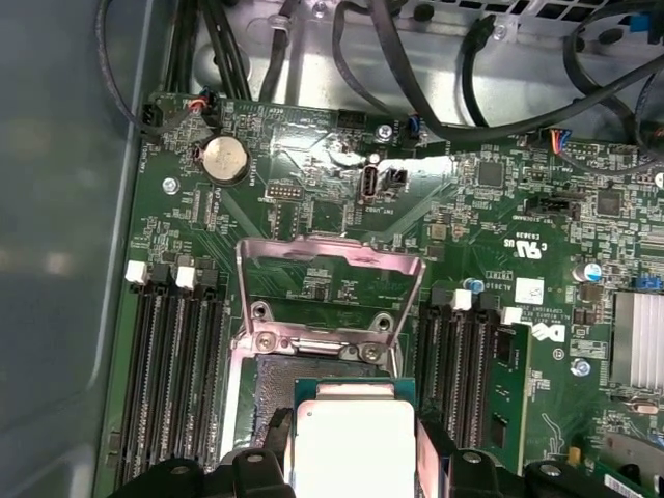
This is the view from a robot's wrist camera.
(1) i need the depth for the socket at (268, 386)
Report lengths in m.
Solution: 0.18 metres
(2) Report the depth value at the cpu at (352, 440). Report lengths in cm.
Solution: 15 centimetres
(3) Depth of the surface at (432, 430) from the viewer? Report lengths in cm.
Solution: 13 centimetres
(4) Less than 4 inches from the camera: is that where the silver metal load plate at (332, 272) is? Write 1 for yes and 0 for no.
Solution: 0
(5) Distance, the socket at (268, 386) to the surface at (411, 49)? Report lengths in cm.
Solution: 18 centimetres
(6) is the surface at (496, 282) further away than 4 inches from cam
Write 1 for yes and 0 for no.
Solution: 1
